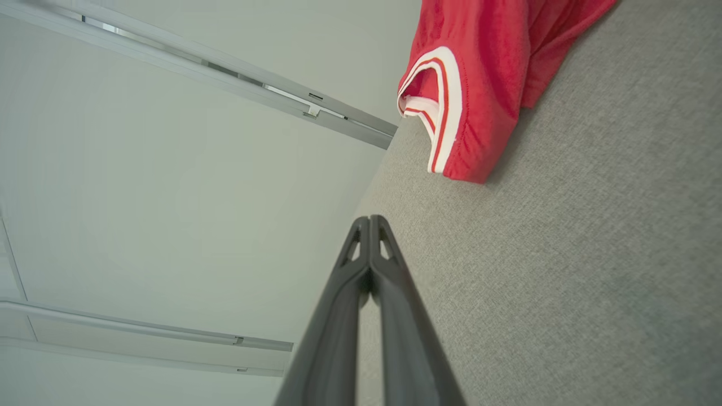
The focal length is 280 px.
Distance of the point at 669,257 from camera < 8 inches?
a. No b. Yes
b.
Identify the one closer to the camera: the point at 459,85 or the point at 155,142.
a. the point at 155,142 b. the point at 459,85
b.
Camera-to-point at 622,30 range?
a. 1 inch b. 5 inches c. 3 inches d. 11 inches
b.
